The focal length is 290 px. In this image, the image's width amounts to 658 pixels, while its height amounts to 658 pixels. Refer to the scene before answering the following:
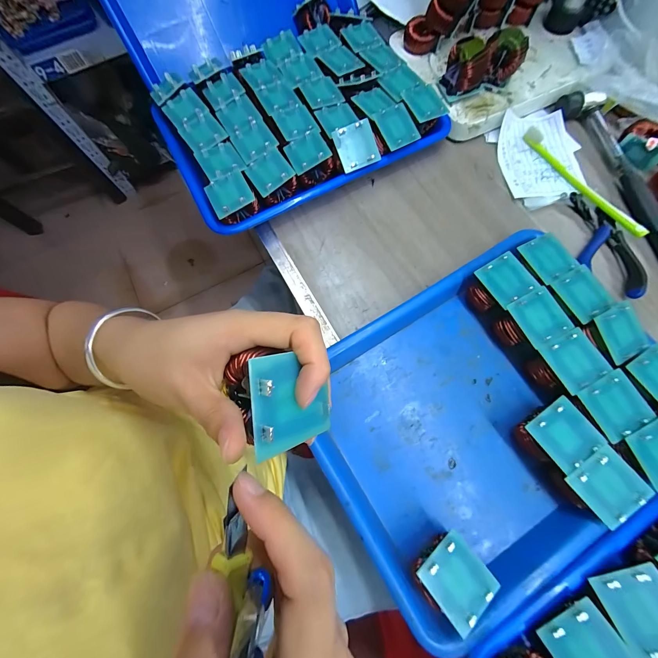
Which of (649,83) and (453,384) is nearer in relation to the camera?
(453,384)

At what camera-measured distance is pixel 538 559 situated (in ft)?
0.758

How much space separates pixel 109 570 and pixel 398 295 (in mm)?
312

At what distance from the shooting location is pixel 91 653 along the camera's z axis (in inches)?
5.31

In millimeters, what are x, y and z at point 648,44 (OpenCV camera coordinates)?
(386, -345, 346)

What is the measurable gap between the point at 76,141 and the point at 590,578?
1.647 metres

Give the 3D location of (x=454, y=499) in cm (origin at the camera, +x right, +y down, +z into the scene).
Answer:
(11.6, 15.7, 26.3)

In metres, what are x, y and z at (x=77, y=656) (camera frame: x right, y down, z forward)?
(-0.115, 0.150, 0.131)

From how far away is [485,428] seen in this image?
28.1 centimetres

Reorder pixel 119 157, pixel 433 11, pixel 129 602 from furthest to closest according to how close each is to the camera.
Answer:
1. pixel 119 157
2. pixel 433 11
3. pixel 129 602

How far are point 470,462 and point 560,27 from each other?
24.08 inches

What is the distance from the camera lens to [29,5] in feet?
2.849

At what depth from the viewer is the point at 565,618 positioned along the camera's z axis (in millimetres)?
203

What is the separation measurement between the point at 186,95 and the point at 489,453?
536mm

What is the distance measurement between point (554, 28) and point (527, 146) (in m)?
0.206

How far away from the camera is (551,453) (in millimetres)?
234

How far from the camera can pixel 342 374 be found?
0.298 m

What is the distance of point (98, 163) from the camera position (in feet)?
3.698

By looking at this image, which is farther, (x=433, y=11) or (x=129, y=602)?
(x=433, y=11)

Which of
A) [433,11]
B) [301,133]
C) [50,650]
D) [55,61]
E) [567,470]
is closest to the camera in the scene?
[50,650]

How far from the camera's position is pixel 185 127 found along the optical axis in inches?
13.48

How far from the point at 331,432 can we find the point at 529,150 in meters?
0.445

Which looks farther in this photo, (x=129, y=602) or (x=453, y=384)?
(x=453, y=384)
